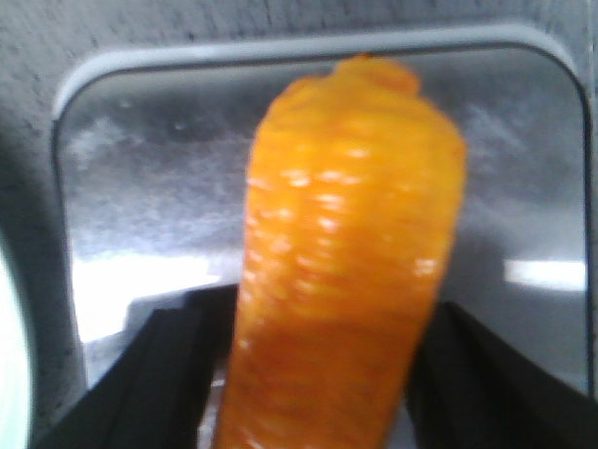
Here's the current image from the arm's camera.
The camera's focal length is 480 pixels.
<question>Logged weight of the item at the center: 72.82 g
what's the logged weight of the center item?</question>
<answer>It's logged at 72.82 g.</answer>
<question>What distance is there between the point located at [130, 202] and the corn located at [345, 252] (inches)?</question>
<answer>around 2.5 inches</answer>
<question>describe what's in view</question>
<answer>A blurry orange, bumpy object that looks like corn is in front of a shiny metal surface with a raised rim, with a speckled dark countertop around it and a pale rounded edge at the left.</answer>
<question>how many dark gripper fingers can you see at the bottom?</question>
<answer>Two.</answer>
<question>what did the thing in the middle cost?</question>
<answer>Can't tell from a photo.</answer>
